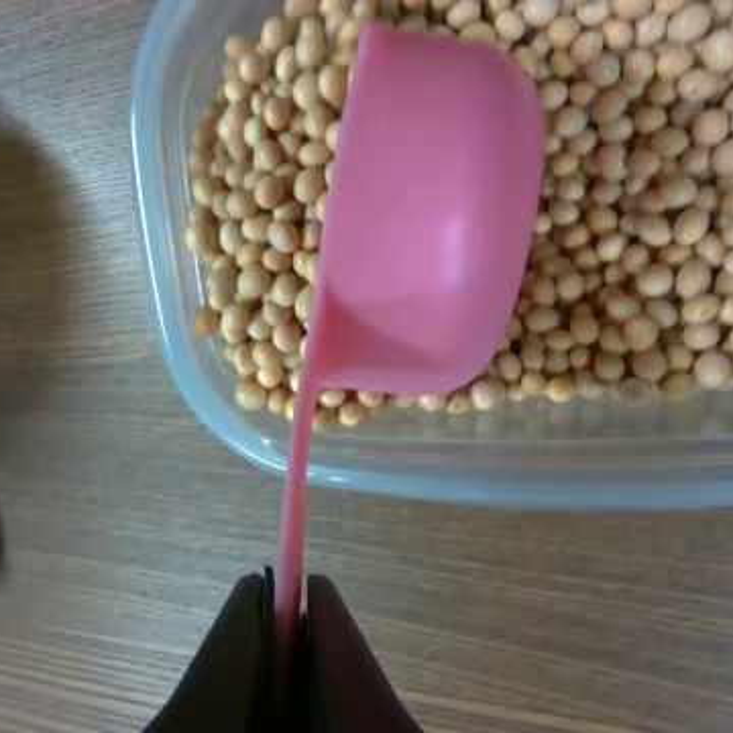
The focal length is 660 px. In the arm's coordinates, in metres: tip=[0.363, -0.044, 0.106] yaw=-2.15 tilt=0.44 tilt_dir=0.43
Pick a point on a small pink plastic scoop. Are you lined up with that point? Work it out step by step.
Small pink plastic scoop: pixel (430, 214)
Going straight down, the gripper lands at: (371, 491)
Offset right in the image ≈ 0.012 m
Offset up in the image ≈ 0.055 m
Image right, in the arm's axes = (cos(yaw), sin(yaw)) = (cos(-2.15), sin(-2.15)) = (-0.547, -0.837)
Image up, in the arm's axes = (-sin(yaw), cos(yaw)) = (0.837, -0.547)
Move = offset right × image right + offset up × image up = 0.012 × (-0.547, -0.837) + 0.055 × (0.837, -0.547) = (0.039, -0.040) m
Target = tip + move = (0.363, -0.044) + (0.039, -0.040) = (0.402, -0.084) m
Length of the move = √(0.039² + (-0.040)²) = 0.056 m
Lined up (within 0.02 m)? 0.056 ≥ 0.02, so no
